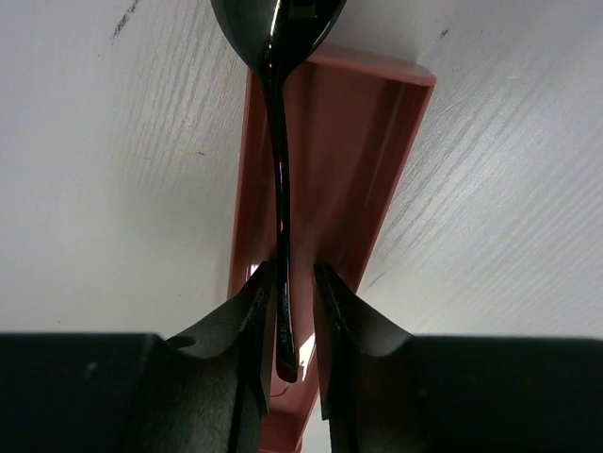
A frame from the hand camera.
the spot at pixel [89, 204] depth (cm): 14.9
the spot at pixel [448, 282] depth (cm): 15.4
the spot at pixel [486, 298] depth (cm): 15.7
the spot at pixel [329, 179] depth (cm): 13.2
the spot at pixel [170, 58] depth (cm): 11.4
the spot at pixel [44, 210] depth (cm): 15.4
